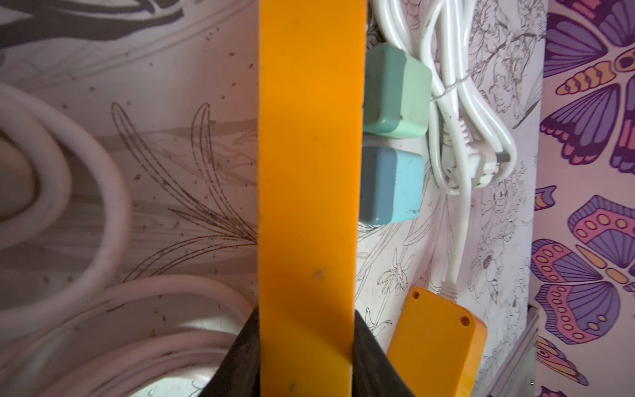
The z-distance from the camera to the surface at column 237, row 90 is 0.097 meters.
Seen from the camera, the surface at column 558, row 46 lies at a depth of 0.317 meters.
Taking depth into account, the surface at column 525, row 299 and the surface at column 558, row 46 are 0.362 meters apart.
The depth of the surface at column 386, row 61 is 0.104 meters.
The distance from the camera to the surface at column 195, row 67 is 0.088 meters.
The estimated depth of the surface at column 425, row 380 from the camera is 0.151 meters.
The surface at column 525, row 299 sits 0.364 meters from the camera.
